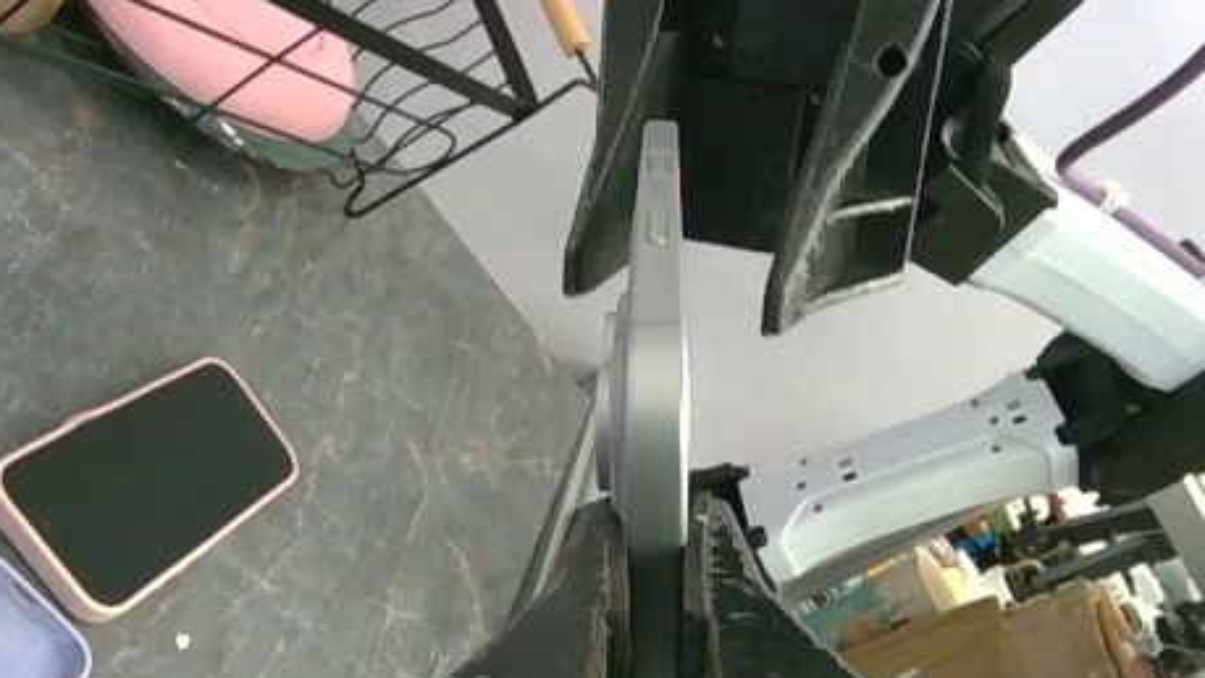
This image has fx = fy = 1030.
width of the phone at [119, 497]? Tell me briefly.

The physical width of the phone at [119, 497] comes out to 7.6 centimetres.

